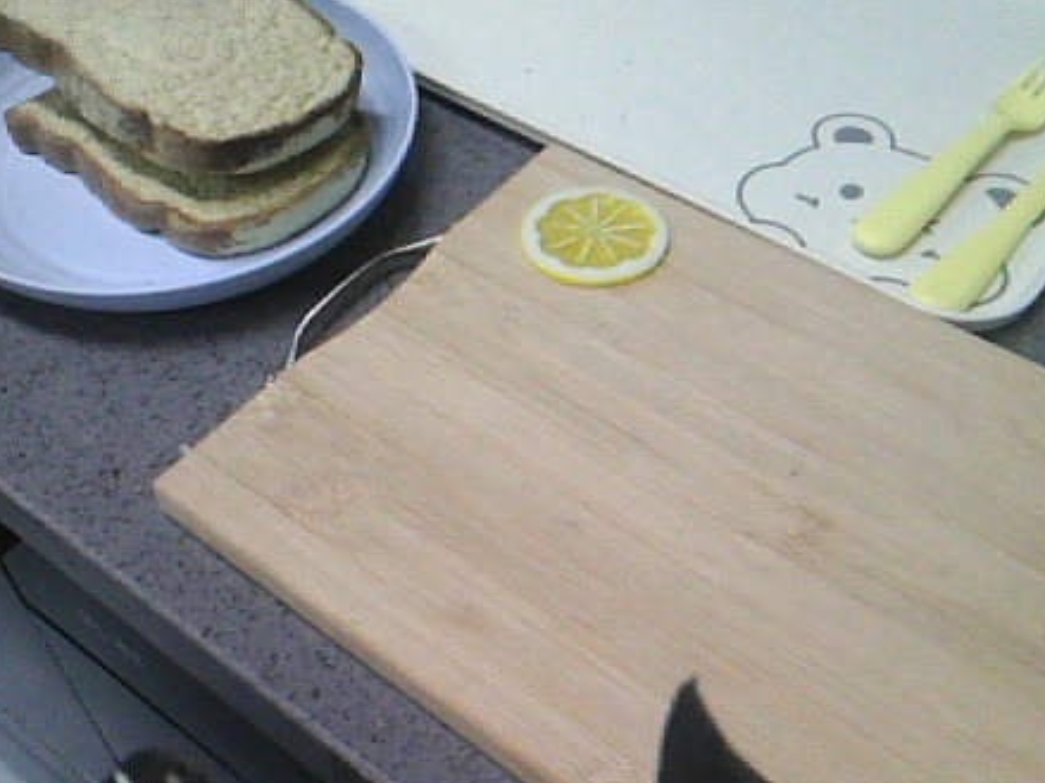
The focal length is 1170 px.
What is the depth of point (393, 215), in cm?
50.8
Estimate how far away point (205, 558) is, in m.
0.403
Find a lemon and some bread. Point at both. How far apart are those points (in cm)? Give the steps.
Lemon: at (593, 236), depth ≈ 46.7 cm
Bread: at (198, 63), depth ≈ 47.9 cm
Difference across the image ≈ 17.5 cm
Depth difference = 47.9 - 46.7 = 1.2 cm
Total distance = sqrt(difference across the image^2 + depth difference^2) = sqrt(17.5^2 + 1.2^2) = 17.5 cm
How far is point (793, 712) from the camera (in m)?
0.347
